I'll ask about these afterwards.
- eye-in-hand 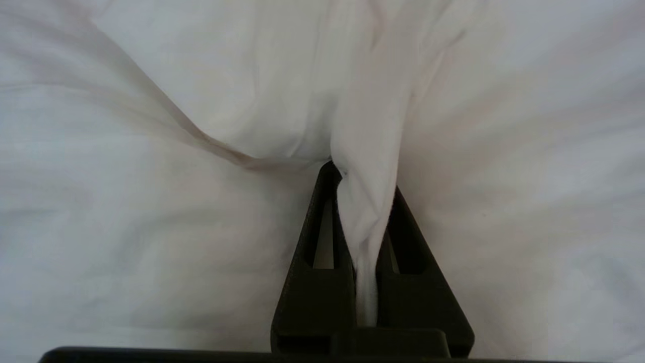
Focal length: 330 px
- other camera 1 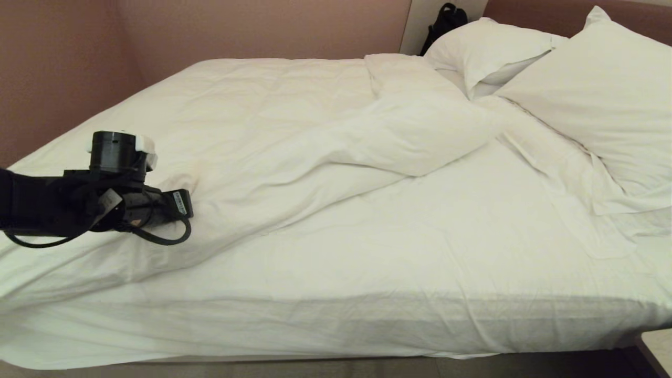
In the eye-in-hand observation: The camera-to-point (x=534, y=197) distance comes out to 15.0 cm.
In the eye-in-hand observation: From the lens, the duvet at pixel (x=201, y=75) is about 14.5 cm away.
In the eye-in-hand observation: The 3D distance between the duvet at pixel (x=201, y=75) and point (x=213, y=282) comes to 9.1 cm.
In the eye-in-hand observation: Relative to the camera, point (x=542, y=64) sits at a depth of 15.4 cm.
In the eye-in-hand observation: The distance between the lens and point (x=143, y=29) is 14.3 cm.
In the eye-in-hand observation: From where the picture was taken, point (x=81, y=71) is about 14.1 cm away.
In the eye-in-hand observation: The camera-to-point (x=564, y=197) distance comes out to 14.9 cm.
